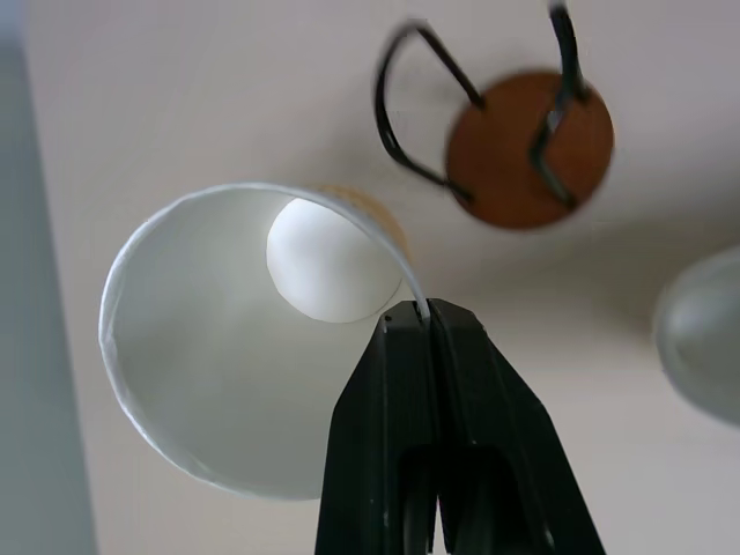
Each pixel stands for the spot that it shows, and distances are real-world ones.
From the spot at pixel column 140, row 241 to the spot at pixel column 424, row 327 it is 2.2 inches.
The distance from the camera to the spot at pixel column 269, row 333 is 6.3 inches.
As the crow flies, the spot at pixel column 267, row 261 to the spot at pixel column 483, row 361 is 4.5 inches.
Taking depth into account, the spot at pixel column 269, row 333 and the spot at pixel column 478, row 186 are 7.5 inches apart.
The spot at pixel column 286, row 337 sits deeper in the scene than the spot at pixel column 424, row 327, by 3.3 inches.
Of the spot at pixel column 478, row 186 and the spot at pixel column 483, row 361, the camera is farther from the spot at pixel column 478, row 186.
